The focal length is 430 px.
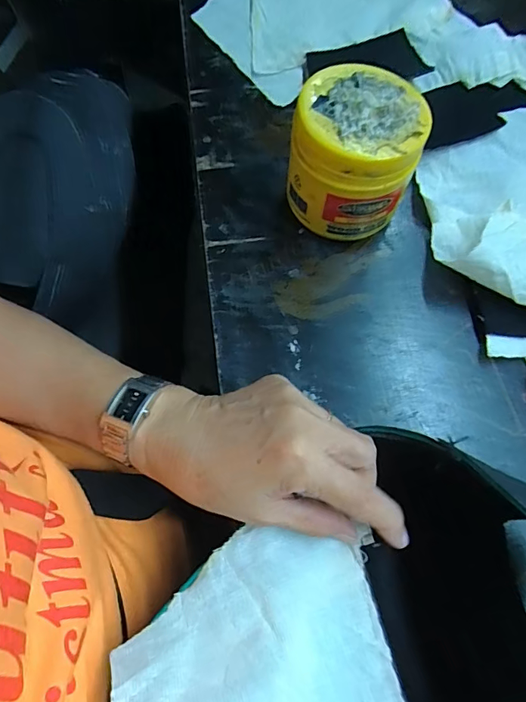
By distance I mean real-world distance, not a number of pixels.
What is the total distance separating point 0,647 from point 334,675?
0.553 ft

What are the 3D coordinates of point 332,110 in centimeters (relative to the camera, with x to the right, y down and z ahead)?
(4.6, -15.9, 28.1)

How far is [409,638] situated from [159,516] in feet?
0.630

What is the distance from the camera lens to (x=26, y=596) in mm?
194

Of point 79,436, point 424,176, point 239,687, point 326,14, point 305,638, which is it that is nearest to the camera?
point 239,687

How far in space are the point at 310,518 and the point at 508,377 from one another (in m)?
0.193

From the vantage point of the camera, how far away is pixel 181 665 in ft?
0.697

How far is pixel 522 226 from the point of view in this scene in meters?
0.337

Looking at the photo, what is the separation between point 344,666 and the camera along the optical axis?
0.774 feet

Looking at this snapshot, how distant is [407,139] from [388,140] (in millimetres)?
13

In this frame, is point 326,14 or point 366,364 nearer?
point 366,364

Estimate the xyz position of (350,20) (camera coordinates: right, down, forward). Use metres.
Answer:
(0.085, -0.324, 0.416)

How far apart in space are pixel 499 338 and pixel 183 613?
0.285m

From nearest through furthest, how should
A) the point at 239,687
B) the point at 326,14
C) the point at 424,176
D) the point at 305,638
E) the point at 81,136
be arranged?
the point at 239,687 → the point at 305,638 → the point at 424,176 → the point at 326,14 → the point at 81,136

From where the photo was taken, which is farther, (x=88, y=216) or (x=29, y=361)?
(x=88, y=216)

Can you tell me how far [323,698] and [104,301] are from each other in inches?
18.14

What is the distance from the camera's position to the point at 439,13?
0.402 m

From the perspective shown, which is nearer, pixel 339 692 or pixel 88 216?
pixel 339 692

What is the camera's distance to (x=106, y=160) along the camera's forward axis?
50.9 cm

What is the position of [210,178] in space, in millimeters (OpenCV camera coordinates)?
(-48, -157, 389)

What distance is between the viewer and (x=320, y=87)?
285mm

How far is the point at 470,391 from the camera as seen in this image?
317mm

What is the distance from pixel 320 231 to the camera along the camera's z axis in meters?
0.347
